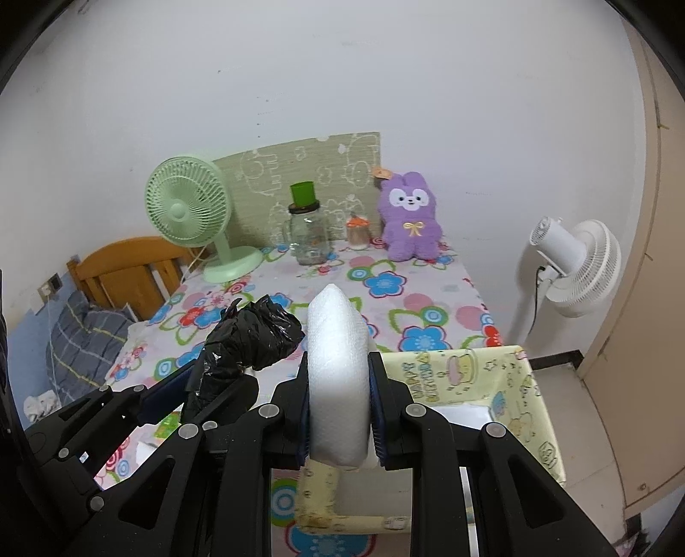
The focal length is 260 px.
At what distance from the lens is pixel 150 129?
0.532 metres

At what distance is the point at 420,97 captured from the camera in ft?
1.597

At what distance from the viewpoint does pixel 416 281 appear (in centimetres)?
50.7

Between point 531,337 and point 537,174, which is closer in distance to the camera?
point 537,174

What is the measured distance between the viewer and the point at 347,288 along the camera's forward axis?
514mm

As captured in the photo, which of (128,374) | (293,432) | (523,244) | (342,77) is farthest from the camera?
(523,244)

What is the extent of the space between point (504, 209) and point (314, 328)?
2.463 feet

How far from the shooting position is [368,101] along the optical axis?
0.508 m

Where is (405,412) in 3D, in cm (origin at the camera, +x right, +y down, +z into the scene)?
(2.1, 3.7, 7.6)

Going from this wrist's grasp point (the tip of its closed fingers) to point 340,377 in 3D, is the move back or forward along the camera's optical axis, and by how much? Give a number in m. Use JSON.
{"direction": "back", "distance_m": 0.043}

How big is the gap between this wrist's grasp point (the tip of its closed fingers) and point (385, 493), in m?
0.176

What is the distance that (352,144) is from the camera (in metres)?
0.577

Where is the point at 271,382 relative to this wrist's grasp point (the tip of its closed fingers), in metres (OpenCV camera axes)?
(-0.097, 0.087, 0.216)

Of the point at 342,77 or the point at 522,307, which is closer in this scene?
the point at 342,77

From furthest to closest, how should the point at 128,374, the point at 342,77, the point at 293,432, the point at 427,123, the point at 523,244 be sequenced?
1. the point at 523,244
2. the point at 427,123
3. the point at 342,77
4. the point at 128,374
5. the point at 293,432

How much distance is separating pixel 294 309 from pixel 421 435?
0.429m

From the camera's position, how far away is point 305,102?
0.518m

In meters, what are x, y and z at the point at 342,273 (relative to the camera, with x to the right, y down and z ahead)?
(0.005, -0.044, 0.566)

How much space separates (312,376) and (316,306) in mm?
29

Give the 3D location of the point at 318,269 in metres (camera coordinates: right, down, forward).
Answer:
(-0.050, -0.055, 0.592)

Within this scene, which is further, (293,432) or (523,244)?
(523,244)

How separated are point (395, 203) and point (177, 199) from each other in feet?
1.551

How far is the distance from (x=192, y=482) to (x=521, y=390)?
25.4cm

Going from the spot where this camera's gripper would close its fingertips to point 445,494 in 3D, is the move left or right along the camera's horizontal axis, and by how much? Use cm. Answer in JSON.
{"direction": "right", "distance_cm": 2.3}

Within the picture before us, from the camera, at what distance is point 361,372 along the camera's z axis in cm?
8.9

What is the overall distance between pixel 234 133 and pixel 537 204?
87.9cm

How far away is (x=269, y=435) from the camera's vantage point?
0.070 metres
